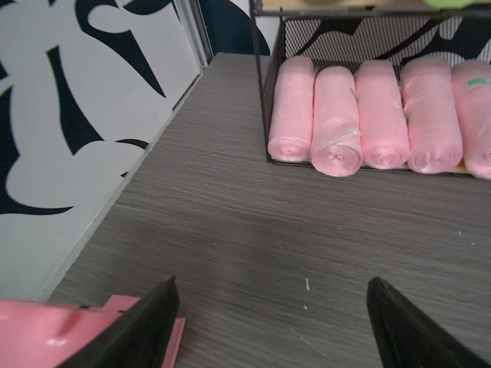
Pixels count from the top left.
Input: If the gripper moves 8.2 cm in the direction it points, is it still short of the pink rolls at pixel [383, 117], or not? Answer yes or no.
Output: Yes.
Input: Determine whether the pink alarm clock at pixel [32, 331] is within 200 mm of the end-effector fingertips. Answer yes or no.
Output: Yes.
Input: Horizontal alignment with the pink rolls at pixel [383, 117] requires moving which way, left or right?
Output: Right.
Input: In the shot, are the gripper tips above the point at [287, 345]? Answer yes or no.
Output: Yes.
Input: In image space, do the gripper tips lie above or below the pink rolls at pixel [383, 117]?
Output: Below.
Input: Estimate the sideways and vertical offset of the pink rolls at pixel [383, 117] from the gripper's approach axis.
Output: Right: 12.5 cm, then up: 4.1 cm.
